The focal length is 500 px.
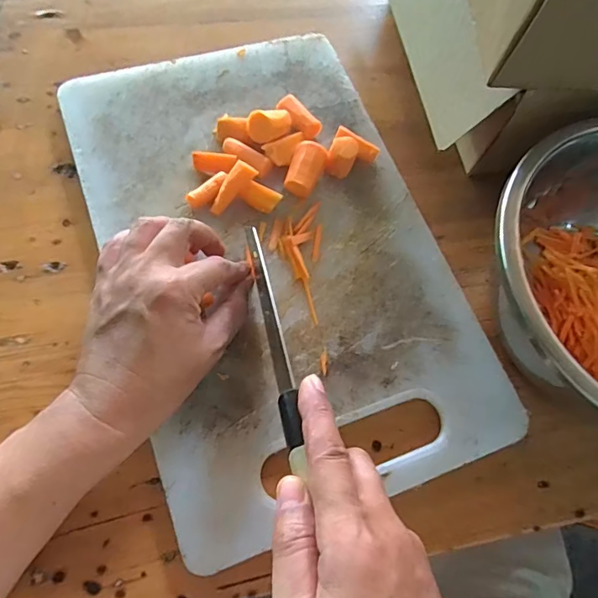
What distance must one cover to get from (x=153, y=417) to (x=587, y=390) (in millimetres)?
247

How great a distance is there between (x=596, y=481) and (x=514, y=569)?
0.20 meters

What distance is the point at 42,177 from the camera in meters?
0.40

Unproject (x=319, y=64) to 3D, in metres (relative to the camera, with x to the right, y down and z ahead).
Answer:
(0.019, -0.220, 0.465)

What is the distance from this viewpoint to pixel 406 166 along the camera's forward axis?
1.455ft

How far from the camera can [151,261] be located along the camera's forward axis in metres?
0.30

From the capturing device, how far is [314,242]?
0.39 m

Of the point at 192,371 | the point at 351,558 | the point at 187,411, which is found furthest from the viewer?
the point at 187,411

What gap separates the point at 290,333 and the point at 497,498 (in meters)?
0.18

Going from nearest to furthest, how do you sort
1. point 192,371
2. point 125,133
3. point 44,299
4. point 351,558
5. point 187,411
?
point 351,558, point 192,371, point 187,411, point 44,299, point 125,133

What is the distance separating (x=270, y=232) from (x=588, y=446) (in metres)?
0.29

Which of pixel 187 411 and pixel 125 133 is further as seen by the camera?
pixel 125 133

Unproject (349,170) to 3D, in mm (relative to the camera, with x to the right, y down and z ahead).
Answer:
(42, -106, 411)

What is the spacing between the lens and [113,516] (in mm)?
313

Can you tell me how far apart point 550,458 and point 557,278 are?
5.43 inches

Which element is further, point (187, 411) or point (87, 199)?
point (87, 199)

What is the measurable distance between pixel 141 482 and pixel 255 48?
385 mm

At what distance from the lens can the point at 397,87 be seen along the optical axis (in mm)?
478

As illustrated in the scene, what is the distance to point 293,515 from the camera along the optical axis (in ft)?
0.76

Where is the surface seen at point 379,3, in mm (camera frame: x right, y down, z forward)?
(84, -310, 521)

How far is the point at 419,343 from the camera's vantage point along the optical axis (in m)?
0.37

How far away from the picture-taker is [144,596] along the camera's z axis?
11.71 inches

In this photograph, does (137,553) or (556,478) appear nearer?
(137,553)
